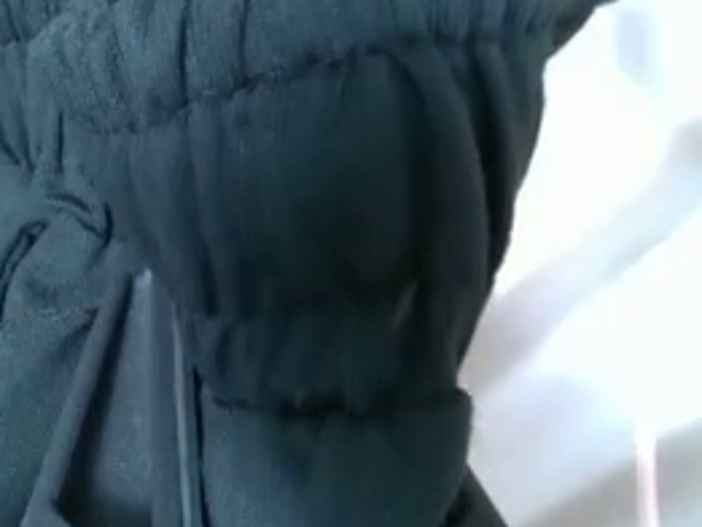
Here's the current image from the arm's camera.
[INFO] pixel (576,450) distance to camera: 78.2 centimetres.
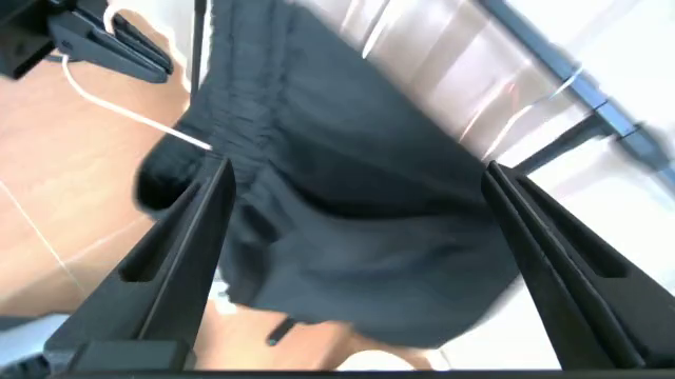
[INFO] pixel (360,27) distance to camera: 84.4 centimetres.
